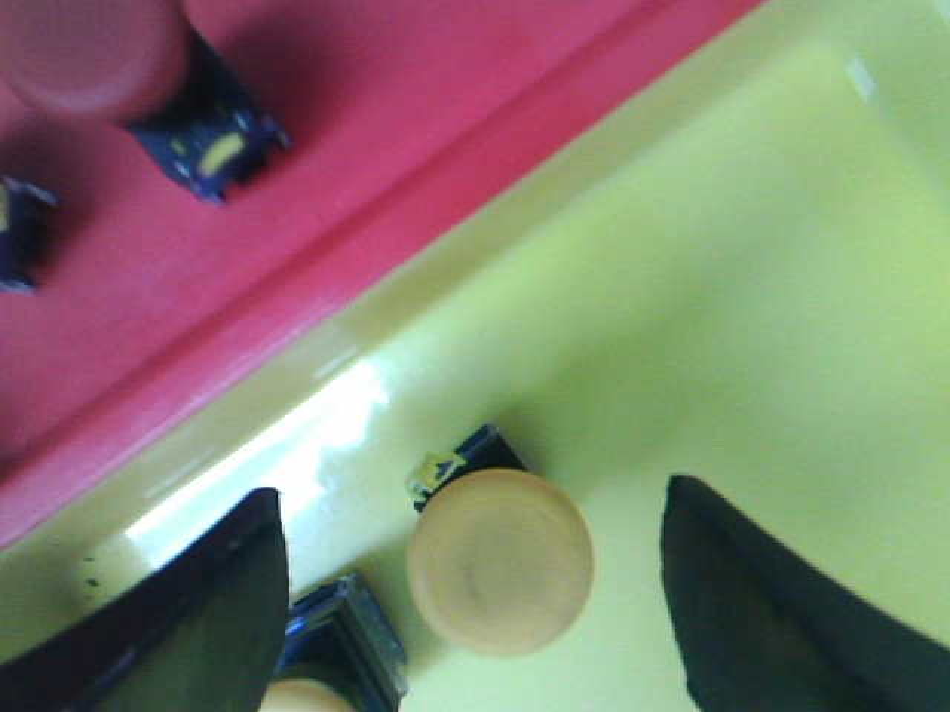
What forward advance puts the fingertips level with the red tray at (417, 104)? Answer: around 13.4 centimeters
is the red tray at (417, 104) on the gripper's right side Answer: no
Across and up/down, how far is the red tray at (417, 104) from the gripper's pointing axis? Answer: 2.0 centimeters left, 5.9 centimeters up
